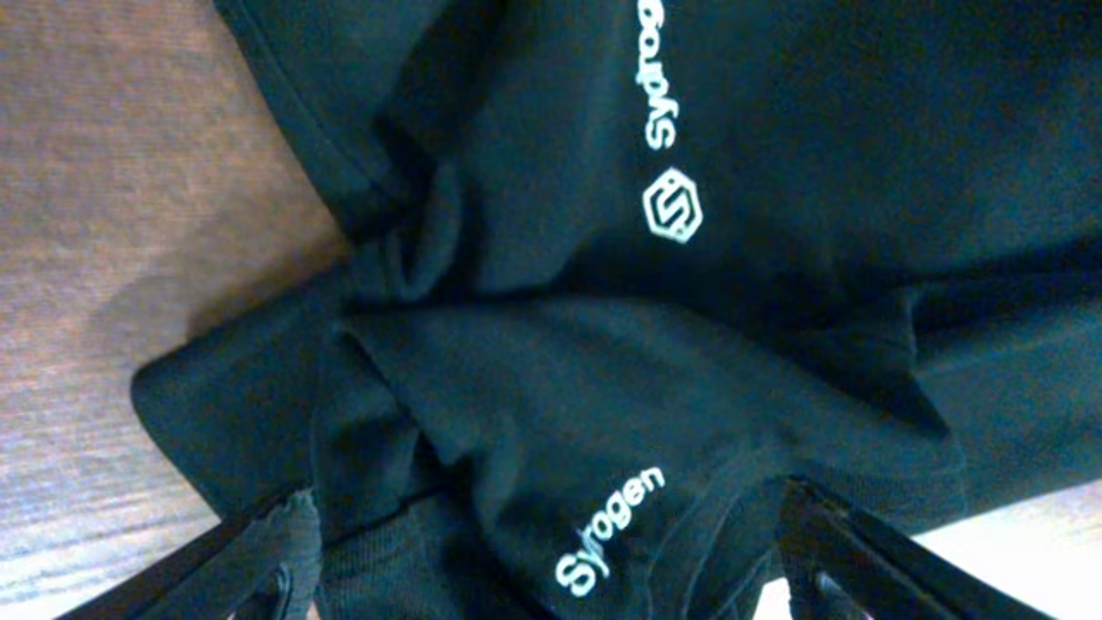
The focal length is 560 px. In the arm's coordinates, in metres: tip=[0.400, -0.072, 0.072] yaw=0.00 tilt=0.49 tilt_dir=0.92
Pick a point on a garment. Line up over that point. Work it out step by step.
Garment: at (720, 276)
Going straight down, the gripper lands at: (487, 426)
Gap right in the image: about 0.088 m
Gap up in the image: about 0.039 m
Image right, in the arm's axes = (cos(yaw), sin(yaw)) = (cos(0.00), sin(0.00)) = (1.000, 0.000)
Image up, in the arm's axes = (-sin(yaw), cos(yaw)) = (0.000, 1.000)
Move = gap right * image right + gap up * image up = 0.088 * (1.000, 0.000) + 0.039 * (0.000, 1.000) = (0.088, 0.039) m
Goal = tip + move = (0.400, -0.072) + (0.088, 0.039) = (0.488, -0.033) m
Length of the move = sqrt(0.088^2 + 0.039^2) = 0.096 m
Lined up before moving (within 0.02 m)? 0.096 >= 0.02, so no
